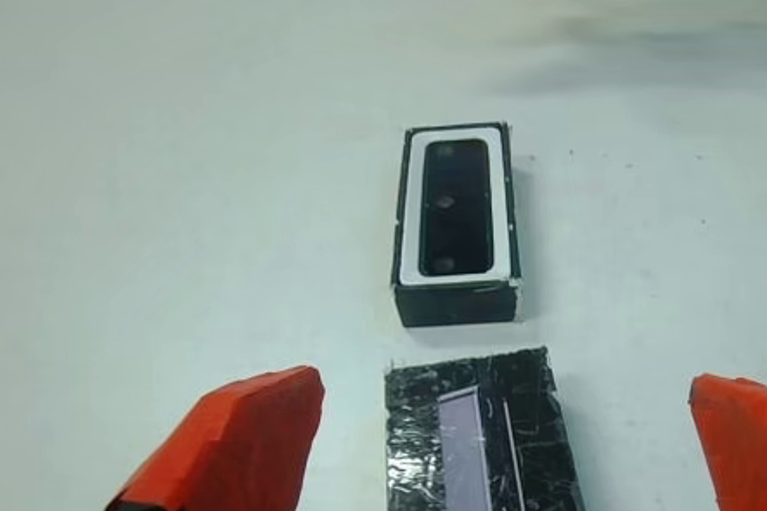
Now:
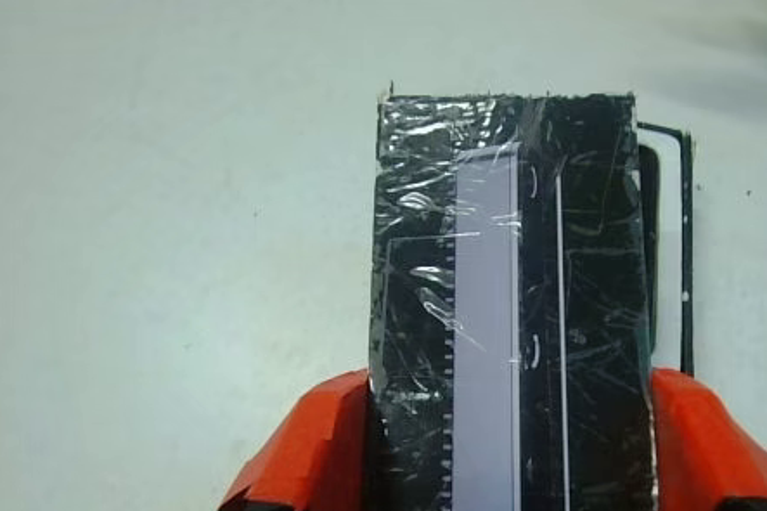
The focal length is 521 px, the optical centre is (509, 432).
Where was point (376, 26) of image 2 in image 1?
[267, 104]
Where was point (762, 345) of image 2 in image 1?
[586, 253]
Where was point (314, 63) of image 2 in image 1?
[226, 143]
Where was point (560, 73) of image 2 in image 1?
[413, 101]
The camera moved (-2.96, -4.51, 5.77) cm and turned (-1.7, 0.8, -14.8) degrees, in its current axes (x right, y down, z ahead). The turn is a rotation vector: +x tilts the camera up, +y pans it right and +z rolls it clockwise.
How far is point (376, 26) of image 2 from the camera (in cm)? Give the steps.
In image 1: (267, 104)
Lens distortion: small
Corrected for the turn = (267, 104) rotated by (1.7, -0.8, 14.8) degrees = (350, 26)
Parallax in x = 350 − 376 = -26 px
Pixels from centre = 350 − 509 = -159 px
Depth = (focal length × move right − pixels from centre × move ahead) ÷ parallax = (521 × (-2.96) − (-159) × 5.77) ÷ (-26) = (-1542.16 − (-917.43)) ÷ (-26) = -624.73 ÷ (-26) = 24.0 cm
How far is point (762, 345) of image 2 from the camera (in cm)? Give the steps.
In image 1: (586, 253)
Lens distortion: small
Corrected for the turn = (586, 253) rotated by (1.7, -0.8, 14.8) degrees = (625, 261)
Parallax in x = 625 − 762 = -137 px
Pixels from centre = 625 − 509 = 116 px
Depth = (focal length × move right − pixels from centre × move ahead) ÷ parallax = (521 × (-2.96) − 116 × 5.77) ÷ (-137) = (-1542.16 − 669.32) ÷ (-137) = -2211.48 ÷ (-137) = 16.1 cm
